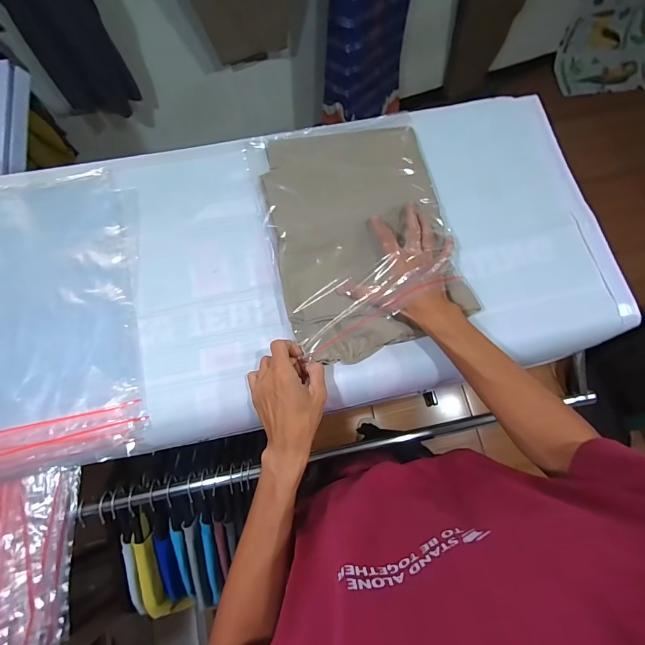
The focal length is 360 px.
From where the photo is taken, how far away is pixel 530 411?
1.367 ft

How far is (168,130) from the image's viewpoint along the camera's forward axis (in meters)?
1.49

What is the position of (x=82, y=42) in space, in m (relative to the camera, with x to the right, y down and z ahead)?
(-0.673, -0.784, 1.015)

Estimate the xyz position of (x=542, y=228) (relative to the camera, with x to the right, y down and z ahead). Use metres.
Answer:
(0.342, -0.146, 0.563)

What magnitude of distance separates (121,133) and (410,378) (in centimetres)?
156.5

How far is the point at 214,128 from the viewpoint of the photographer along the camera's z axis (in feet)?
5.07

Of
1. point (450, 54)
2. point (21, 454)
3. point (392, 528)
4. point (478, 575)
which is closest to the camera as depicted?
point (478, 575)

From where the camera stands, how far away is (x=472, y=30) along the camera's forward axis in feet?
5.14

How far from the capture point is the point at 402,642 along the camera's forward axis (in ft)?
0.63

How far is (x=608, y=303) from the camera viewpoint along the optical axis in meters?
0.52

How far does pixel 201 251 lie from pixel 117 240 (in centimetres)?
13.0

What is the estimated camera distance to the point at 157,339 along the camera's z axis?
0.52 meters

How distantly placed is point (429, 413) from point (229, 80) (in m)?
1.54

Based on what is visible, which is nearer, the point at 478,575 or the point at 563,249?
the point at 478,575

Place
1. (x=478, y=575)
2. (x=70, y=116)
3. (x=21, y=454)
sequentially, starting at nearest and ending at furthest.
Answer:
(x=478, y=575) → (x=21, y=454) → (x=70, y=116)

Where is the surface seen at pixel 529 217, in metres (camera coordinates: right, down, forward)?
(0.325, -0.164, 0.568)

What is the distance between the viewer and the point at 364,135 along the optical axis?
1.990 feet

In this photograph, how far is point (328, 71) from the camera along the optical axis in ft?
4.48

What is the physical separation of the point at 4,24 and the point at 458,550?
5.641 ft

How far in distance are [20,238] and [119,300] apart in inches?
7.10

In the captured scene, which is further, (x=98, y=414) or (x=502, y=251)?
(x=502, y=251)

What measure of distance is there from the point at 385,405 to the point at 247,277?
41.22 inches
